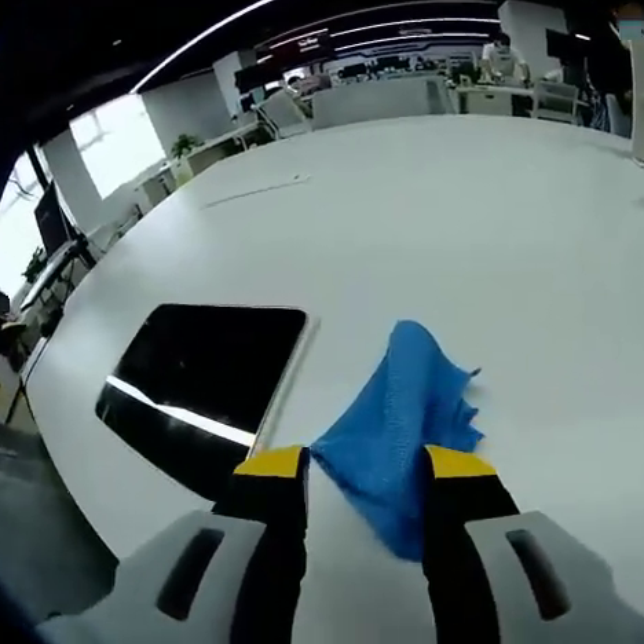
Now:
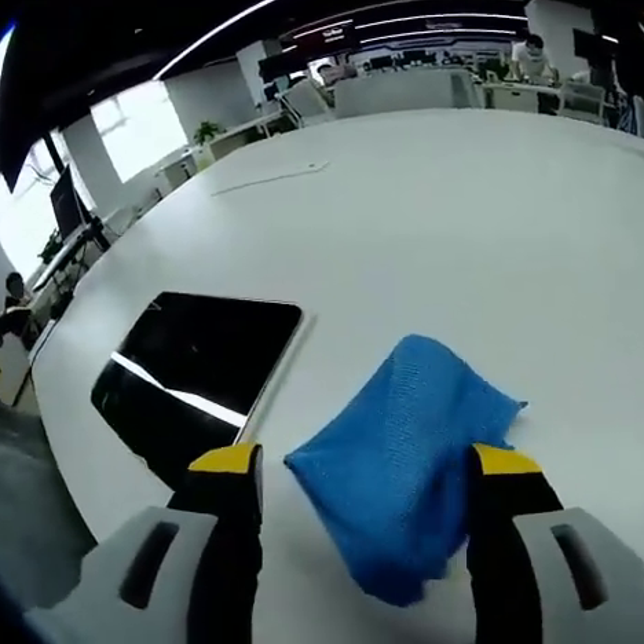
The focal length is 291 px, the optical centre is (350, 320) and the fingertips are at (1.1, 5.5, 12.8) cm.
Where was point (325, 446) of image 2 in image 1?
[344, 433]
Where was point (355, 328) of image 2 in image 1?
[356, 327]
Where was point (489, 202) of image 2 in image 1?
[469, 207]
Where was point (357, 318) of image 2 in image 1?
[357, 318]
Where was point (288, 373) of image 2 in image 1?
[298, 373]
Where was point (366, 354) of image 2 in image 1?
[369, 349]
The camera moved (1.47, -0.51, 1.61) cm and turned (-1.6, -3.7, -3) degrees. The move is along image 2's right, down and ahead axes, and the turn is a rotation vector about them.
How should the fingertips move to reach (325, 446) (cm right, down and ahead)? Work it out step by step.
Match in image 1: (344, 433)
Lens distortion: small
Without the rotation = (344, 433) rotated by (1.6, 3.7, 3) degrees = (357, 424)
Disparity in x = 357 − 325 = 32 px
Pixels from centre = 357 − 350 = 7 px
Depth = (focal length × move right − pixels from centre × move ahead) / disparity = (291 × 1.47 − 7 × 1.61) / 32 = (427.77 − 11.27) / 32 = 416.5 / 32 = 13.0 cm
Right of the camera ≈ -1.2 cm
Down from the camera ≈ 6.1 cm
From the fingertips = (right, down, depth) − fingertips = (-1.2, 6.1, 13.0) − (1.1, 5.5, 12.8) = (-2.3, 0.6, 0.2) cm
Between the fingers? maybe
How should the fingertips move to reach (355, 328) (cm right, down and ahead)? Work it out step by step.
Match in image 1: (356, 327)
Lens distortion: small
Without the rotation = (356, 327) rotated by (1.6, 3.7, 3) degrees = (375, 320)
Disparity in x = 375 − 355 = 20 px
Pixels from centre = 375 − 350 = 25 px
Depth = (focal length × move right − pixels from centre × move ahead) / disparity = (291 × 1.47 − 25 × 1.61) / 20 = (427.77 − 40.25) / 20 = 387.52 / 20 = 19.4 cm
Right of the camera = (x − centre x) × depth / focal length = (355 − 350) × 19.4 / 291 = 0.3 cm
Down from the camera = (y − centre y) × depth / focal length = (328 − 320) × 19.4 / 291 = 0.5 cm
From the fingertips = (right, down, depth) − fingertips = (0.3, 0.5, 19.4) − (1.1, 5.5, 12.8) = (-0.8, -5.0, 6.6) cm
Between the fingers? no
